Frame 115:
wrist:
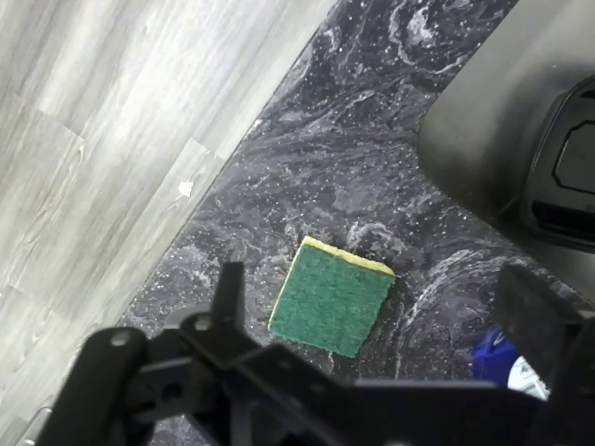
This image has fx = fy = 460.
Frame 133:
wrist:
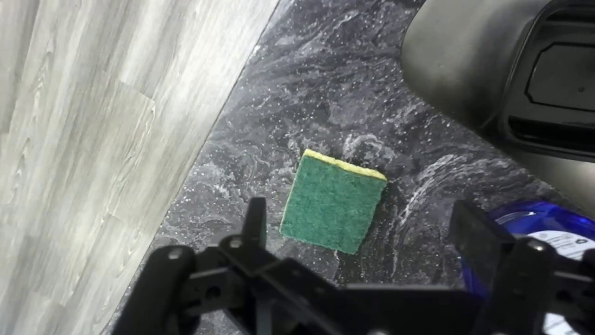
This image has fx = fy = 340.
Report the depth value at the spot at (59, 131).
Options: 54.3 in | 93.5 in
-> 54.3 in
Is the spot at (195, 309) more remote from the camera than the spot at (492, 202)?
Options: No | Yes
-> No
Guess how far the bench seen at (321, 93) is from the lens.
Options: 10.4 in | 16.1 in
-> 10.4 in
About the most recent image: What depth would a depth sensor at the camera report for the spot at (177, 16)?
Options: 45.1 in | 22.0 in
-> 45.1 in
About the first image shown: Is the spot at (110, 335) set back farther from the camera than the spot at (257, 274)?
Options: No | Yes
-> No
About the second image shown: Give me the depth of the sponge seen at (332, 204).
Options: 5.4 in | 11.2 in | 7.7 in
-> 11.2 in
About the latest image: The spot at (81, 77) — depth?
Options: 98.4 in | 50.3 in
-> 50.3 in
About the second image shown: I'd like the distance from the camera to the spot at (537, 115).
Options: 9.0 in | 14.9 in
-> 14.9 in
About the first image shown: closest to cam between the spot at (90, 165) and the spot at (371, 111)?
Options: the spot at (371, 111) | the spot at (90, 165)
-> the spot at (371, 111)
